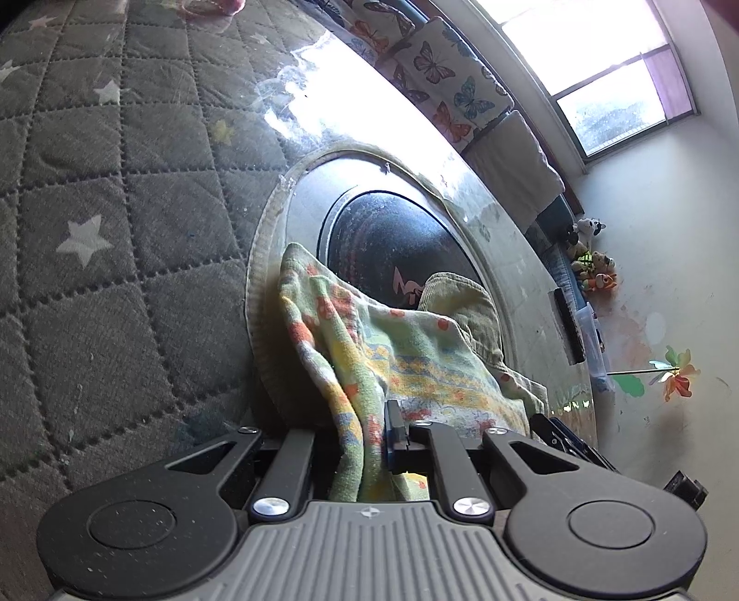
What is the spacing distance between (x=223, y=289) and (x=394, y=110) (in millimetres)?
349

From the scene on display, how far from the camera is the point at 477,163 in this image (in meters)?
1.597

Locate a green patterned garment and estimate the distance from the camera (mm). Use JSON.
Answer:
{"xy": [406, 365], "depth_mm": 190}

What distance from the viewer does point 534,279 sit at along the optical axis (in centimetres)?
54.1

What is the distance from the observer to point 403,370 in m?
0.188

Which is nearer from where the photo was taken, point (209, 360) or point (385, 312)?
point (209, 360)

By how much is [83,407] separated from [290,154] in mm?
192

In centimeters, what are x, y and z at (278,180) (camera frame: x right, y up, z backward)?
(-5.7, 8.7, -18.9)

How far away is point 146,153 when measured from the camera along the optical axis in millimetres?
128

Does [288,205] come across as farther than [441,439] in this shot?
Yes

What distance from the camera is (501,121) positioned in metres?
1.468

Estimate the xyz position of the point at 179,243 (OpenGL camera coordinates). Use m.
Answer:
(-0.086, 0.035, -0.133)

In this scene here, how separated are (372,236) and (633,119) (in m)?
3.190

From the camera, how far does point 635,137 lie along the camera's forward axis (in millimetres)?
1946

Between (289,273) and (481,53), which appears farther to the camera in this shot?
(481,53)

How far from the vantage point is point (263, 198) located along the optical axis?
0.176m

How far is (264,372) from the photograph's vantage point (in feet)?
0.471

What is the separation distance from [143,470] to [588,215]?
9.161 ft
